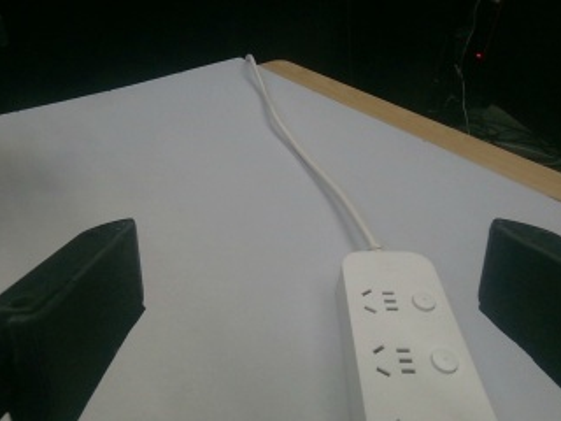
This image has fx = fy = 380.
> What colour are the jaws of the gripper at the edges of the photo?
The jaws of the gripper are black.
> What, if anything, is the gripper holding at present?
The gripper is not holding anything.
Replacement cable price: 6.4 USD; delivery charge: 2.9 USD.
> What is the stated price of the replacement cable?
The stated price of the replacement cable is 6.4 USD.
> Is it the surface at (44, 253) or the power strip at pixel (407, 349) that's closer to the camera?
The power strip at pixel (407, 349)
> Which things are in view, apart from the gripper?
A power strip with its cable, and a tabletop with a wooden edge.
